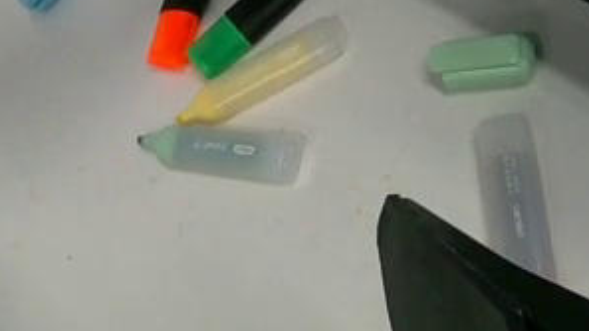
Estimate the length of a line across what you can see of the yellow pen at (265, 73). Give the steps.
True size ≈ 10.4 cm
Opposite edges: (178, 121), (343, 31)
Apparent size = sqrt((343 - 178)^2 + (121 - 31)^2) = 188 px
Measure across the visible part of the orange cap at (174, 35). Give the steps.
True size ≈ 3.5 cm
Opposite edges: (165, 67), (182, 10)
Apparent size = sqrt((182 - 165)^2 + (67 - 10)^2) = 59 px
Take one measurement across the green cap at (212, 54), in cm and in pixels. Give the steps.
True size ≈ 3.3 cm
Opposite edges: (196, 69), (239, 31)
Apparent size = sqrt((239 - 196)^2 + (69 - 31)^2) = 57 px
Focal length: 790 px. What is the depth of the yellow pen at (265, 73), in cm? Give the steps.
Depth = focal length * true size / apparent size = 790 * 10.4 / 188 = 43.7 cm
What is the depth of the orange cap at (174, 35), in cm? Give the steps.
Depth = focal length * true size / apparent size = 790 * 3.5 / 59 = 46.9 cm
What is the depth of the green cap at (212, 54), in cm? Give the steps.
Depth = focal length * true size / apparent size = 790 * 3.3 / 57 = 45.7 cm
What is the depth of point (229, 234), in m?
0.408
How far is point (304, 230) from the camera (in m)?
0.387
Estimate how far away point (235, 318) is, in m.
0.390
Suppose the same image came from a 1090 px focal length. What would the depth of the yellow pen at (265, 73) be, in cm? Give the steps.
Depth = focal length * true size / apparent size = 1090 * 10.4 / 188 = 60.3 cm
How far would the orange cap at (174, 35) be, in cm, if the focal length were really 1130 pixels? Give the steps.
Depth = focal length * true size / apparent size = 1130 * 3.5 / 59 = 67.0 cm
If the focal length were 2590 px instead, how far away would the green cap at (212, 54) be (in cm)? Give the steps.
Depth = focal length * true size / apparent size = 2590 * 3.3 / 57 = 149.9 cm
